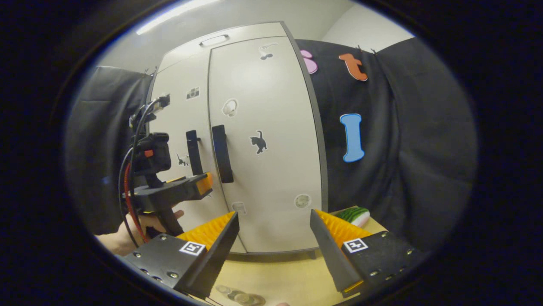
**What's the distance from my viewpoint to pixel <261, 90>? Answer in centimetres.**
31.2

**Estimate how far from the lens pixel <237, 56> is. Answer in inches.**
12.2

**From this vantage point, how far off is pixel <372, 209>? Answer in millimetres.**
716

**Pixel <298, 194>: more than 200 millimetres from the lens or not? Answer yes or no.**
yes

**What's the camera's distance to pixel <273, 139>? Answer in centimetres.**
31.9

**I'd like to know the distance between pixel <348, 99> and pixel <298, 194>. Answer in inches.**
27.6

